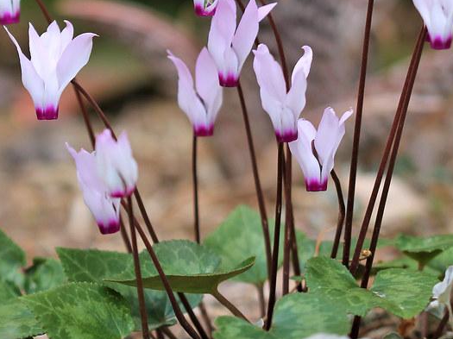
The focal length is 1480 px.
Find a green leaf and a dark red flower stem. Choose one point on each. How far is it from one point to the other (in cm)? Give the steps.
Green leaf: at (180, 267), depth ≈ 29.0 cm
Dark red flower stem: at (290, 156), depth ≈ 29.4 cm
Difference in the image plane ≈ 3.0 cm
Depth difference = 29.4 - 29.0 = 0.4 cm
Straight-line distance = √(difference in the image plane² + depth difference²) = √(3.0² + 0.4²) = 3.0 cm
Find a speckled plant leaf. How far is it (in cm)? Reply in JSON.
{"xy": [283, 327], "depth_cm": 27.3}
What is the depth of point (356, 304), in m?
0.271
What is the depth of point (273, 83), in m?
0.269
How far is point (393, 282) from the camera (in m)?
0.284
